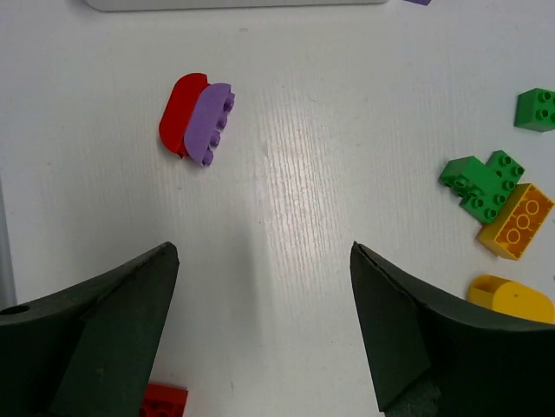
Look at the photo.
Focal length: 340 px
Question: Would sliding the purple lego near [217, 100] leftward in the image start closing the horizontal gap to the green lego near [534, 116]?
Answer: No

Question: From which side of the photo should a sideways-moving cover start so that the green lego near [534, 116] stays visible longer than the red lego near [165, 401], right or left?
Answer: Left

Question: Plotting raw top-origin pixel (x, y) centers on a standard y-up chart, which point sits nearer the chart's top, the green lego near [534, 116] or the red lego near [165, 401]?
Answer: The red lego

Question: If the picture were mirrored top-to-bottom, would the red lego near [165, 401] then sit nearer the top edge than the green lego near [534, 116]?
Answer: Yes

